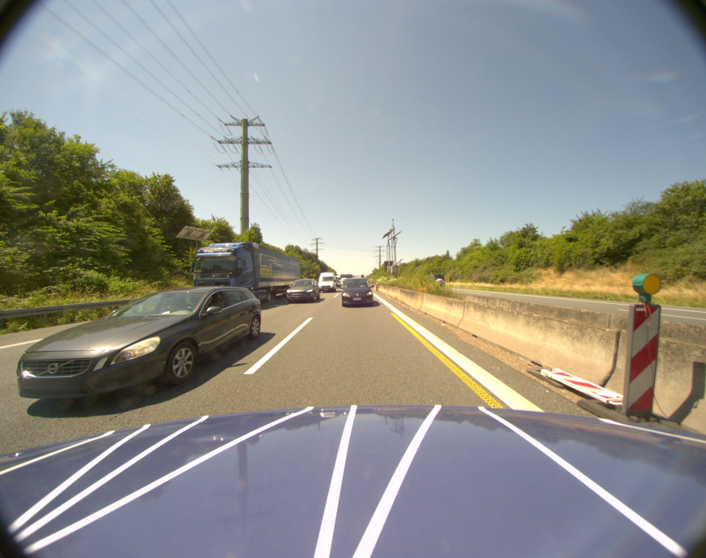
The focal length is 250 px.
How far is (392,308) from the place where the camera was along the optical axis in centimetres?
1324

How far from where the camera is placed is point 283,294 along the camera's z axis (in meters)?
23.7

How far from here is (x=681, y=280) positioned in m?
19.1

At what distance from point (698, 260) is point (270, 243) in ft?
230

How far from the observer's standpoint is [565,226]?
36185 millimetres

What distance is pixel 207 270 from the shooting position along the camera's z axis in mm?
14324

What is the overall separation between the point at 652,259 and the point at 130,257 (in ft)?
147

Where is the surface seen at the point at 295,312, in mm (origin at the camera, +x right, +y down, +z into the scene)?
(-2961, 1581, 12567)

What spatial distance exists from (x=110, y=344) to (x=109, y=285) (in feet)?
54.4

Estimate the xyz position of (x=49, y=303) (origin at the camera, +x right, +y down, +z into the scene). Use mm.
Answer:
(-13069, 935, 10623)

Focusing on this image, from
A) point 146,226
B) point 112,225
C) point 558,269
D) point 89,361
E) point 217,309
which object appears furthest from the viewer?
point 558,269

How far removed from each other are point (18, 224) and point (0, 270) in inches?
178

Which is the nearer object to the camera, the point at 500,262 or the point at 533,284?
the point at 533,284

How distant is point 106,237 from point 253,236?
39.3 metres

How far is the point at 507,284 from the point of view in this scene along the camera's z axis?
132ft

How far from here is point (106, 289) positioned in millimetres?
14909

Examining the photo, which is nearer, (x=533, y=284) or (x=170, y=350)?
(x=170, y=350)

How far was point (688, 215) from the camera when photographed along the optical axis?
21.5m

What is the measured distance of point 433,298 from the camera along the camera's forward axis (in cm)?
1000

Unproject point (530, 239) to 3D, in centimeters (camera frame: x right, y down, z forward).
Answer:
(2875, -693, 4053)

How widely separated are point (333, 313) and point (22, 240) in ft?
54.5

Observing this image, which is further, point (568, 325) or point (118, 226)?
point (118, 226)

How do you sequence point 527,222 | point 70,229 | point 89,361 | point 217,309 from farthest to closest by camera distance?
point 527,222, point 70,229, point 217,309, point 89,361
